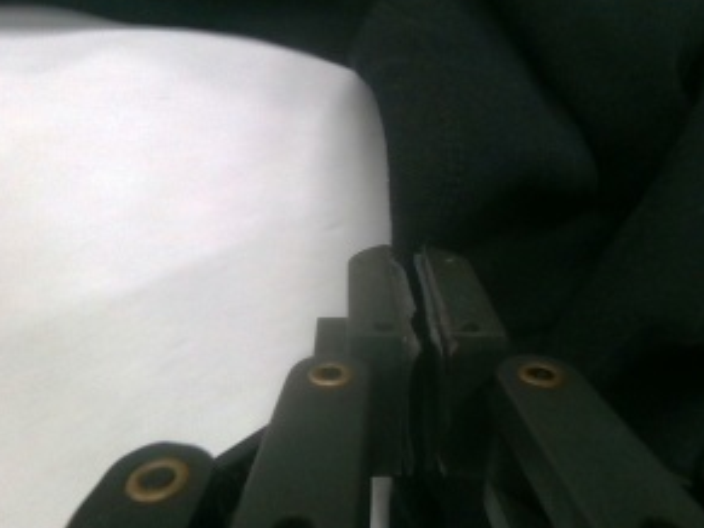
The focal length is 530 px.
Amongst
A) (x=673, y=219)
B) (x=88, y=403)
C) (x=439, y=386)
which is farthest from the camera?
(x=673, y=219)

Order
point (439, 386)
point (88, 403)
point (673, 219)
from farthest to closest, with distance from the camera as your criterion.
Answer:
point (673, 219) → point (88, 403) → point (439, 386)

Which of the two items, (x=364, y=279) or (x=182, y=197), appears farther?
(x=182, y=197)

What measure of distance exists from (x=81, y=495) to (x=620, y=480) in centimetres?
10.4

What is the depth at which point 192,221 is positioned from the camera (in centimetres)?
13.4

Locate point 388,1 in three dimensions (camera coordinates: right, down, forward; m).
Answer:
(0.011, -0.082, 0.163)

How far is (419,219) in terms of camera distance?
12.5 centimetres

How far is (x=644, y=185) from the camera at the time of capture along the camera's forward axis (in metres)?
0.164

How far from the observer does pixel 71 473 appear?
11.0 centimetres

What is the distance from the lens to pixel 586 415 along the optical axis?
64mm

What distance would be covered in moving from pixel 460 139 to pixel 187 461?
0.331 ft

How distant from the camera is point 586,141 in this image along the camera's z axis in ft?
0.531

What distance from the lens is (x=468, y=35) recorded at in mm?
161

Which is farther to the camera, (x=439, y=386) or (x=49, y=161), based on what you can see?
(x=49, y=161)

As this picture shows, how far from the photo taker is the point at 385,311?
0.281 feet

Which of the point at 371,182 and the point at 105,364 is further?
the point at 371,182

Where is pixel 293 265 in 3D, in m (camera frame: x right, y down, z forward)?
(-0.015, 0.000, 0.136)

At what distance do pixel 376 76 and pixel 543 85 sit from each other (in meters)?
0.054

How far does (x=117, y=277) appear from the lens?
12.6 centimetres

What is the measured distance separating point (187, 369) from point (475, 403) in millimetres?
72

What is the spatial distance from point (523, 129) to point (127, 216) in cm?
10.8

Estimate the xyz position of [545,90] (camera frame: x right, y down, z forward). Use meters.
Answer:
(0.061, -0.054, 0.164)

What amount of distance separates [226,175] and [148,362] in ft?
0.170
